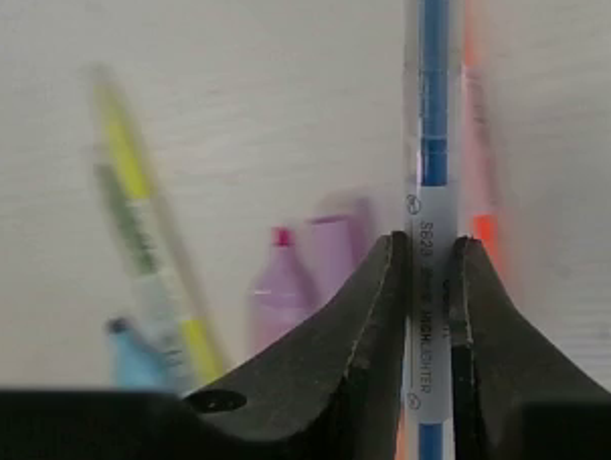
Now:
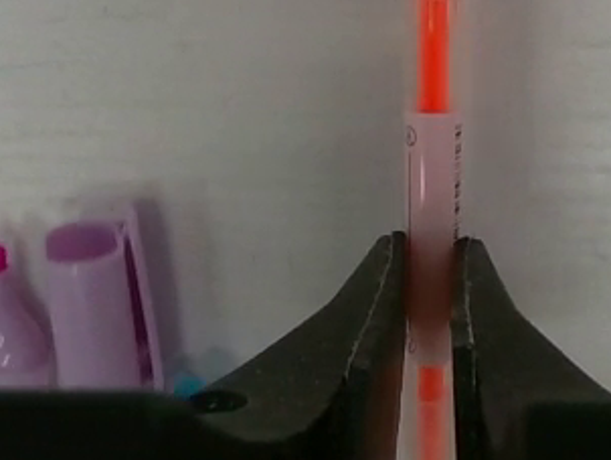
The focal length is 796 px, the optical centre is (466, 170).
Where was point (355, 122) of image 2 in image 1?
[474, 133]
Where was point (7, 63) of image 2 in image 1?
[288, 127]
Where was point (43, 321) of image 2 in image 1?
[308, 279]
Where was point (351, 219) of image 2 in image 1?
[478, 194]
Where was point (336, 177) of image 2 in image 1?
[467, 168]
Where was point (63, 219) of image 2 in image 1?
[318, 215]
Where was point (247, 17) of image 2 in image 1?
[410, 81]
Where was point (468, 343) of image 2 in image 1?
on the gripper
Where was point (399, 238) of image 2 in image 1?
on the gripper
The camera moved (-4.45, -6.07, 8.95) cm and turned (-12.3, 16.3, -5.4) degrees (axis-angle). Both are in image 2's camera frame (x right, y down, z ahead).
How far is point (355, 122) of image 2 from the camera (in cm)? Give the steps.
Match in image 1: (474, 133)
Lens distortion: small
With the camera's turn undone = (474, 133) rotated by (12.3, -16.3, 5.4) degrees = (250, -59)
Parallax in y = -59 − 122 = -181 px
Pixels from centre = -59 − 170 = -229 px
Depth = (focal length × move down − pixels from centre × move ahead) / parallax = (796 × (-6.07) − (-229) × 8.95) / (-181) = (-4831.72 − (-2049.55)) / (-181) = -2782.17 / (-181) = 15.4 cm
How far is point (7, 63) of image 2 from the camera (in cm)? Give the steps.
Match in image 1: (288, 127)
Lens distortion: small
With the camera's turn undone = (288, 127) rotated by (12.3, -16.3, 5.4) degrees = (27, -97)
Parallax in y = -97 − 63 = -160 px
Pixels from centre = -97 − 170 = -267 px
Depth = (focal length × move down − pixels from centre × move ahead) / parallax = (796 × (-6.07) − (-267) × 8.95) / (-160) = (-4831.72 − (-2389.65)) / (-160) = -2442.07 / (-160) = 15.3 cm
